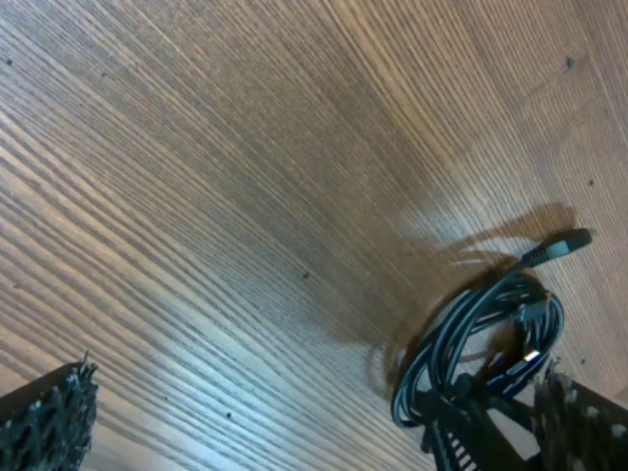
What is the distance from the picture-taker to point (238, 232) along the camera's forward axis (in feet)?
0.765

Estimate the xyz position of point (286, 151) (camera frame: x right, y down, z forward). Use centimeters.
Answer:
(-1.3, -4.0, 21.8)

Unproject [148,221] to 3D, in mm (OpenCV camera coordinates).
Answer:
(-77, -7, 217)

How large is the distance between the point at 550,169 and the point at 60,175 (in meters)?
0.256

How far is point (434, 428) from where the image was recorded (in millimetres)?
277

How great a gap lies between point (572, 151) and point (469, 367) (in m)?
0.168

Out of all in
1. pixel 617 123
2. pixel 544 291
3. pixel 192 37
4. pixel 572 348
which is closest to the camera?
pixel 192 37

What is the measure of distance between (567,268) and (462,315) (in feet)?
0.326

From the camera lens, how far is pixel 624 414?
0.238ft

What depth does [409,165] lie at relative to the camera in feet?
0.791

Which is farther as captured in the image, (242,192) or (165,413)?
(165,413)

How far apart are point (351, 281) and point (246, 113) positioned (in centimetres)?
11.5

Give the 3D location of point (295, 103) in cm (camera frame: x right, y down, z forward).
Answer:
(-0.8, -5.9, 20.9)

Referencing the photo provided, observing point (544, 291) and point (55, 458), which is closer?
point (55, 458)

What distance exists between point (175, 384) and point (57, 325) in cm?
7.4

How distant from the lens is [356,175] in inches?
9.26

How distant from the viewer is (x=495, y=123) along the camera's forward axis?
0.243 metres

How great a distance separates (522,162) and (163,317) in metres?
0.215

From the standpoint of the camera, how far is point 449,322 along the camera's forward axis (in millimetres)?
276

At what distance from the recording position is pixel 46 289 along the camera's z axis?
0.220m

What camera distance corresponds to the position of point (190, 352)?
0.263 metres

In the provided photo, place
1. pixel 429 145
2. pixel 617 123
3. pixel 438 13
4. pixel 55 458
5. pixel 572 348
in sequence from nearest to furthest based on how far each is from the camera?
pixel 55 458 → pixel 438 13 → pixel 429 145 → pixel 617 123 → pixel 572 348

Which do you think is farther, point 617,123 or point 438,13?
point 617,123
